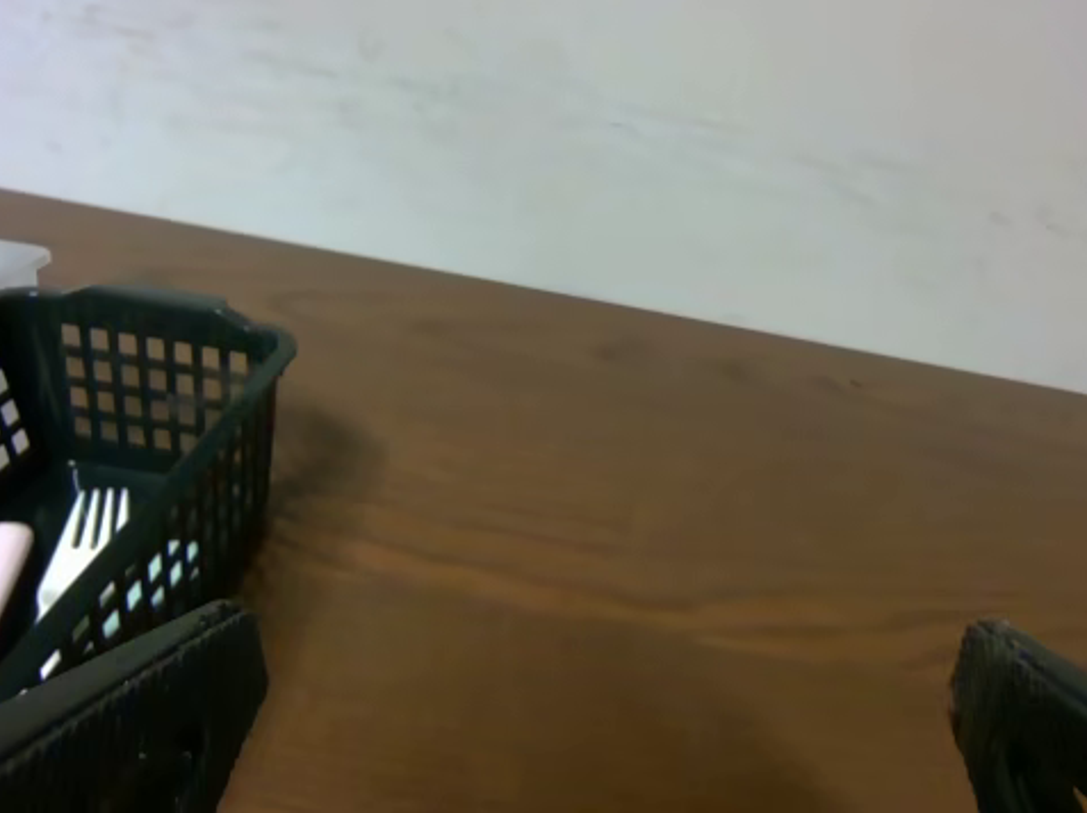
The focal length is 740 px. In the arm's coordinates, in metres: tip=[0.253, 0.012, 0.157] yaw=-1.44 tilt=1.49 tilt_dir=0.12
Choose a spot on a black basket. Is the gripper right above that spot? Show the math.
Black basket: pixel (94, 388)
Going straight down, the gripper lands: below the picture
Gap right in the picture: about -0.218 m
Gap up in the picture: about 0.222 m
Picture right, in the arm's axes = (cos(yaw), sin(yaw)) = (cos(-1.44), sin(-1.44)) = (0.130, -0.991)
Picture up, in the arm's axes = (-sin(yaw), cos(yaw)) = (0.991, 0.130)
Move = gap right * picture right + gap up * picture up = -0.218 * (0.130, -0.991) + 0.222 * (0.991, 0.130) = (0.192, 0.245) m
Goal = tip + move = (0.253, 0.012) + (0.192, 0.245) = (0.445, 0.257) m
Distance to move = sqrt(0.192^2 + 0.245^2) = 0.311 m
Lined up (within 0.02 m)? 0.311 >= 0.02, so no
